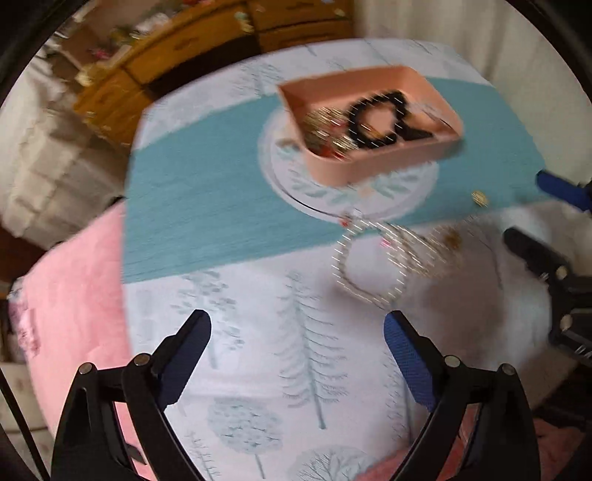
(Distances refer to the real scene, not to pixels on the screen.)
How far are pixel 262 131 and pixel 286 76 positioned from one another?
11.9 cm

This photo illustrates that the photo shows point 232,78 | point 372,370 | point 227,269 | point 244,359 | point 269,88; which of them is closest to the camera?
point 372,370

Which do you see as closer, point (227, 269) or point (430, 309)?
point (430, 309)

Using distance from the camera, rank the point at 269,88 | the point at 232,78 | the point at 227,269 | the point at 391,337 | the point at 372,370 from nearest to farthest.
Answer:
the point at 391,337 < the point at 372,370 < the point at 227,269 < the point at 269,88 < the point at 232,78

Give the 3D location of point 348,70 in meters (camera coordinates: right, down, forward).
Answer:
(0.062, -0.207, 0.195)

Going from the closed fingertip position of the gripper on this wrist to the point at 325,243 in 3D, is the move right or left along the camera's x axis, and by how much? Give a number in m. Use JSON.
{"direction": "right", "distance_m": 0.028}

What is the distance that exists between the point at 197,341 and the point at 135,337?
223 millimetres

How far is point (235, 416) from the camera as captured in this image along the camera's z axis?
18.9 cm

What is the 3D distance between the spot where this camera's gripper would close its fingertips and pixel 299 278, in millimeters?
77

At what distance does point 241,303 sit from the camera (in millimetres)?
213

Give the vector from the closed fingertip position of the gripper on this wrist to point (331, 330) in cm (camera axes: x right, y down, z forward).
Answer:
(3.3, 3.6, 6.2)

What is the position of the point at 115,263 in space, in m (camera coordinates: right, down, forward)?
(-0.431, 0.030, 0.423)

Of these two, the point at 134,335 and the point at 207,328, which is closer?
the point at 207,328

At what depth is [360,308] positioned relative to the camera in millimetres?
192

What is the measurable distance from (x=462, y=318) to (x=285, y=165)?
0.791 feet

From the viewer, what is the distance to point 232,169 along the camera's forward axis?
0.246m

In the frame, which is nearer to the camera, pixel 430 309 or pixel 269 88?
pixel 430 309

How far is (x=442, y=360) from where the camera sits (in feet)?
0.217

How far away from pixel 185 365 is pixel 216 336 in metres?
0.140

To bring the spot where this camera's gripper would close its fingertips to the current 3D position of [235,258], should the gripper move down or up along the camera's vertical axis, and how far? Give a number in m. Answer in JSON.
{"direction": "up", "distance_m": 0.027}

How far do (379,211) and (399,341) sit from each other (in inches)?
5.65

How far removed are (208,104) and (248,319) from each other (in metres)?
0.317

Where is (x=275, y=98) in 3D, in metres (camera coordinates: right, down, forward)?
(-0.026, -0.208, 0.260)

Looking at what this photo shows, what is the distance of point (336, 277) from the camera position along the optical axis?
0.201 metres

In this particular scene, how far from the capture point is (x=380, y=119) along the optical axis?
22.4cm

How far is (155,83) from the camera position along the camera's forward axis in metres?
0.591

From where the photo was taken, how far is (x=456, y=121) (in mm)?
164
